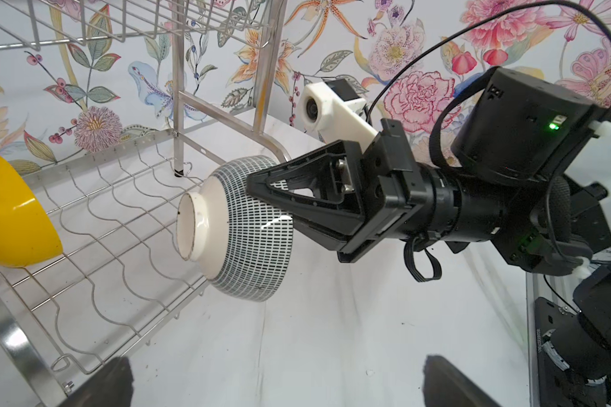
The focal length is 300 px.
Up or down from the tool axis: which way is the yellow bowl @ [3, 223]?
down
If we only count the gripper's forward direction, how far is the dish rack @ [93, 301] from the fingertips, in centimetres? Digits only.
20.7
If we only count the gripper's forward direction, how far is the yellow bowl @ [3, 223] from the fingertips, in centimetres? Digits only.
16.6
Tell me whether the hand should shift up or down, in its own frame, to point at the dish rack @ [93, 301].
down
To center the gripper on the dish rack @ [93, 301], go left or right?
left
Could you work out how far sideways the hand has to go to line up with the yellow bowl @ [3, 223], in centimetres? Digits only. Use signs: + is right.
-23.4
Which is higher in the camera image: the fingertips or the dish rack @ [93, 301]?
the dish rack @ [93, 301]
